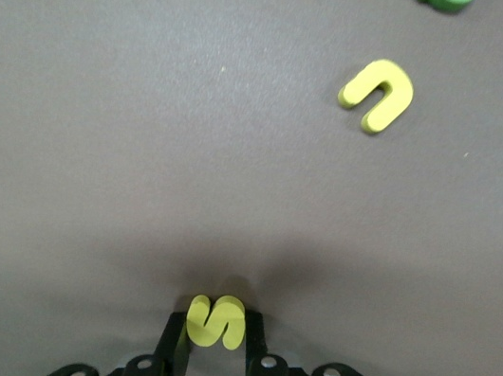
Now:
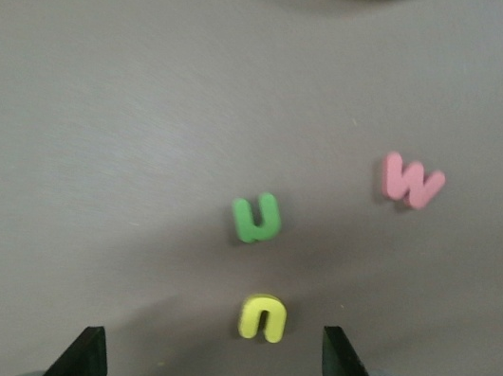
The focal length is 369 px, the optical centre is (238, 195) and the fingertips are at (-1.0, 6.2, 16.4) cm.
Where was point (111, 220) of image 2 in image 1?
out of view
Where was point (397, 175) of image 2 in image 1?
out of view
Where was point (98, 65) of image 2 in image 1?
out of view
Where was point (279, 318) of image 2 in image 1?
[400, 100]
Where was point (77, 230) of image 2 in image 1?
out of view
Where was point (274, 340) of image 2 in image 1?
[377, 126]
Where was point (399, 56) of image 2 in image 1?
out of view
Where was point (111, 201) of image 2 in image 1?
out of view
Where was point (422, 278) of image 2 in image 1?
out of view
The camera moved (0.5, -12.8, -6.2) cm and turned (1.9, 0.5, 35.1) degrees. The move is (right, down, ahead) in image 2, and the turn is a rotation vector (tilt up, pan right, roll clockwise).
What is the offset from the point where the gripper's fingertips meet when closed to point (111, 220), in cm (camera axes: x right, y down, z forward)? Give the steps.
In image 1: out of view, so can't triangulate
Depth by eye ≈ 20.1 cm
Right of the camera = (x - centre x) * depth / focal length = (111 - 238) * 20.1 / 369 = -6.9 cm
Down from the camera = (y - centre y) * depth / focal length = (220 - 195) * 20.1 / 369 = 1.4 cm
Offset = (right, down, depth) - fingertips = (-6.9, 1.4, 20.1) - (-1.0, 6.2, 16.4) = (-5.9, -4.8, 3.7) cm
Between the fingers? no
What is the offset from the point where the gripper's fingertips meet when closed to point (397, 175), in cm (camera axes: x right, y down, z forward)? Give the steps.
In image 1: out of view, so can't triangulate
Depth by eye ≈ 20.4 cm
Right of the camera = (x - centre x) * depth / focal length = (397 - 238) * 20.4 / 369 = 8.8 cm
Down from the camera = (y - centre y) * depth / focal length = (175 - 195) * 20.4 / 369 = -1.1 cm
Offset = (right, down, depth) - fingertips = (8.8, -1.1, 20.4) - (-1.0, 6.2, 16.4) = (9.8, -7.3, 4.0) cm
Between the fingers? no
